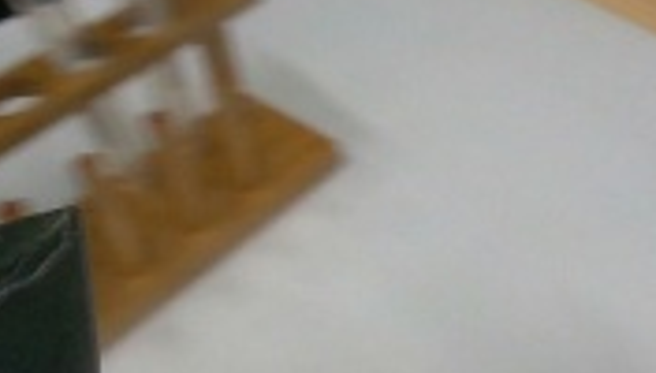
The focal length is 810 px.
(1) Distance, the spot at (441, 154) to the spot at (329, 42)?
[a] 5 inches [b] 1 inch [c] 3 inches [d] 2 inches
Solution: [a] 5 inches
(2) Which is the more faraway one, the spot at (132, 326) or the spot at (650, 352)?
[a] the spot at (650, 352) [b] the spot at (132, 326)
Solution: [b] the spot at (132, 326)
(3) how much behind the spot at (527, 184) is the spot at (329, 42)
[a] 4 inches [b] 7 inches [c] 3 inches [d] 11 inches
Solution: [a] 4 inches
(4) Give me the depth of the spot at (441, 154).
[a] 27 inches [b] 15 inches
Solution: [b] 15 inches
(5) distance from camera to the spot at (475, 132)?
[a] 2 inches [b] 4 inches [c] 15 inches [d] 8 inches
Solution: [c] 15 inches
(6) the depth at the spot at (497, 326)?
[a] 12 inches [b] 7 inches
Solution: [a] 12 inches
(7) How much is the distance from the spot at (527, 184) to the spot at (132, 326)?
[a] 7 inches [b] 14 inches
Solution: [a] 7 inches
